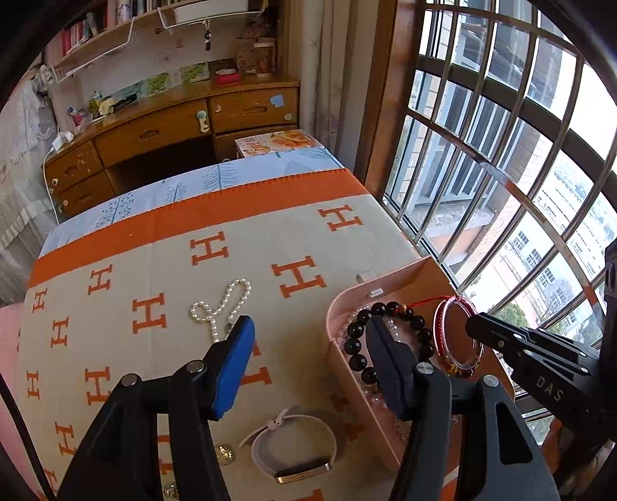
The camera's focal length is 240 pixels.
> So how far away from us is the spot at pixel x=224, y=189 in this picture? Reply in plain English.
Its depth is about 344 millimeters.
> From the camera's point of view, which is nearer: the spot at pixel x=114, y=218 or the spot at pixel x=405, y=83? Reply in plain English.
The spot at pixel x=114, y=218 is closer.
> Which is closest to the camera between the spot at pixel x=427, y=92 and the spot at pixel x=336, y=187? Reply in plain English.
The spot at pixel x=336, y=187 is closer.
> Estimate how far from the lens the spot at pixel x=279, y=174 is. Reply in plain English.
The spot at pixel x=279, y=174 sits about 379 millimeters away.
> How long would a straight line from the spot at pixel x=405, y=83 to the spot at pixel x=422, y=88 be? Reply in plain English.
It's about 60 millimeters.
> Please report the distance between the lens and the spot at pixel x=422, y=88. Reply in plain English.
It's roughly 528 millimeters from the lens.
